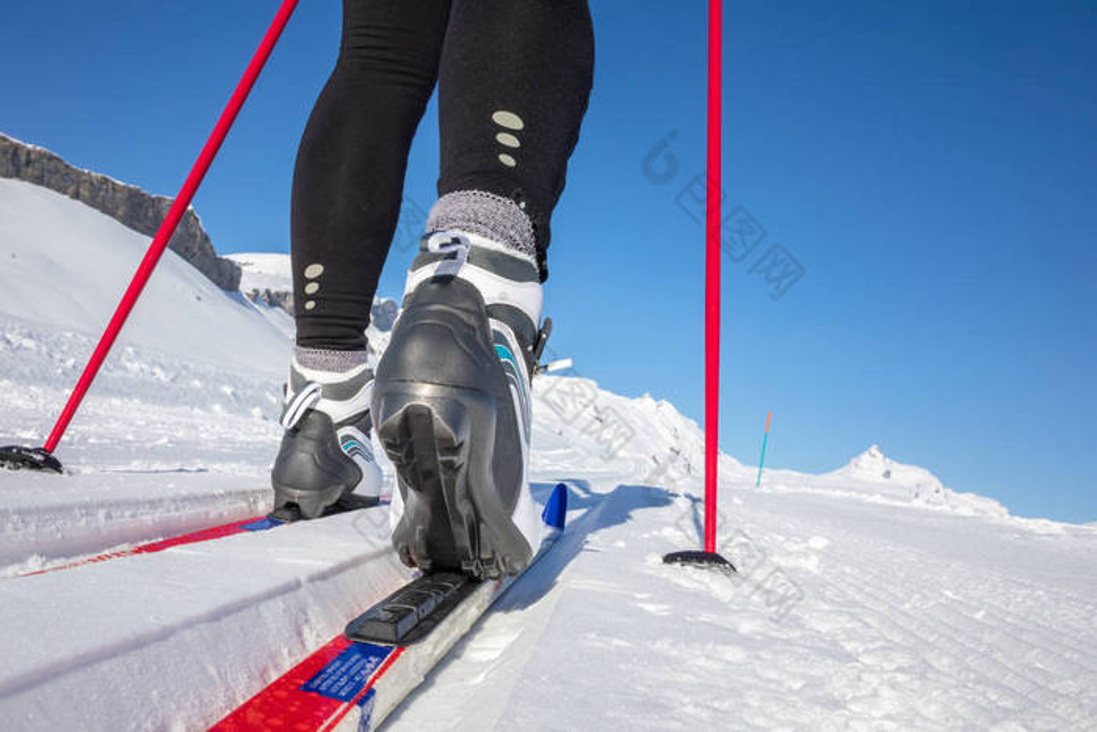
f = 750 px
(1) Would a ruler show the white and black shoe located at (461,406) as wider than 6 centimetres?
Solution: Yes
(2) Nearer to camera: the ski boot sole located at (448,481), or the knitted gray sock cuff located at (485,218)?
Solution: The ski boot sole
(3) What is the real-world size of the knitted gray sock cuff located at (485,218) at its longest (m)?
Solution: Roughly 0.082 metres
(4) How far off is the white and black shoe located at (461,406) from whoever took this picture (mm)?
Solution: Roughly 516 millimetres
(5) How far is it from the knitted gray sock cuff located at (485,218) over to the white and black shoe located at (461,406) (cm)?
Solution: Roughly 16.9 centimetres
